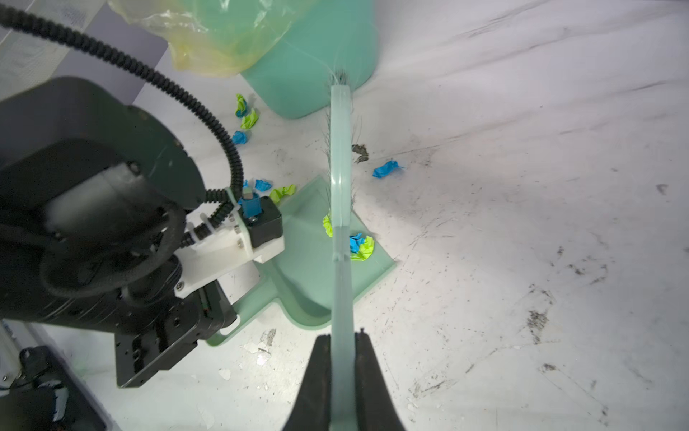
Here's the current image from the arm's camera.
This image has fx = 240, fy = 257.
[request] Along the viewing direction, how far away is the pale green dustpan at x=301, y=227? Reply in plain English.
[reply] The camera is separated from the pale green dustpan at x=301, y=227 by 0.321 m.
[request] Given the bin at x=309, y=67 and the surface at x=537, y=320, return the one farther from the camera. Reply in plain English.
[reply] Looking at the bin at x=309, y=67 and the surface at x=537, y=320, the one further back is the bin at x=309, y=67.
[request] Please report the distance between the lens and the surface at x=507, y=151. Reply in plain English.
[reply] The range from the camera to the surface at x=507, y=151 is 0.279 m.
